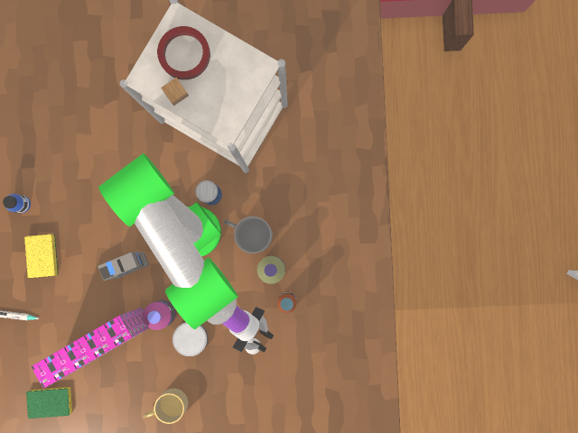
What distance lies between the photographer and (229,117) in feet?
5.807

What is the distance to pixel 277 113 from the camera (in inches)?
89.56

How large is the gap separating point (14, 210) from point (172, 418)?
2.094 ft

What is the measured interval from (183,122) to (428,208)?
4.148ft

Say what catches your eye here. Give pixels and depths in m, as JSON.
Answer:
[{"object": "can", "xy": [190, 339], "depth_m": 2.229}, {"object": "mug", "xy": [169, 406], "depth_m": 2.254}]

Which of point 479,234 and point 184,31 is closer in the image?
point 184,31

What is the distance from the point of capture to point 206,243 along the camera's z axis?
216.3 cm

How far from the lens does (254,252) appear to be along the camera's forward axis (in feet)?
7.102

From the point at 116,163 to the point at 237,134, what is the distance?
61.3 cm

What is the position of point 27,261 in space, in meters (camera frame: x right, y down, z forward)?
(-0.647, 0.111, 2.238)

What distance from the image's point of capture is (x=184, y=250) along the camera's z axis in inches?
67.80

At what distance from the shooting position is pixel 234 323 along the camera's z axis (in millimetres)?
1839

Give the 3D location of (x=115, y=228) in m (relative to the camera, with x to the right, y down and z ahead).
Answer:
(-0.437, 0.031, 2.276)

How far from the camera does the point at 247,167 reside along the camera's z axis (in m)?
2.226

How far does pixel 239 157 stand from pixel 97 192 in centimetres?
52.4

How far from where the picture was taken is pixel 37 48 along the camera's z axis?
229.4cm

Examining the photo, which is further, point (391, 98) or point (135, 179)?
point (391, 98)

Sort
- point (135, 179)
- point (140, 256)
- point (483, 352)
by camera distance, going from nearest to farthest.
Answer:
point (135, 179)
point (140, 256)
point (483, 352)
